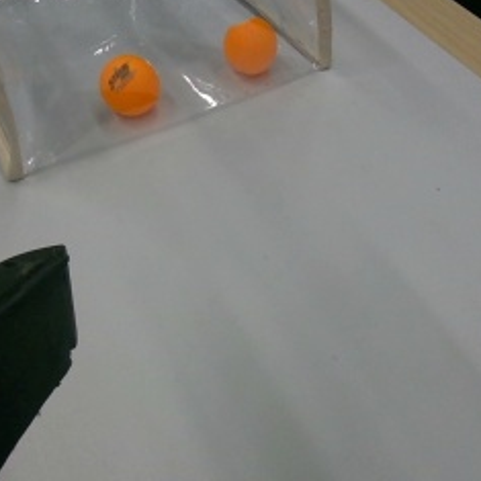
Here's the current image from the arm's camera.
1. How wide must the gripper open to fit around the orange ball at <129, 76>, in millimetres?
38
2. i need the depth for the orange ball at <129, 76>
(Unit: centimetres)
28.5
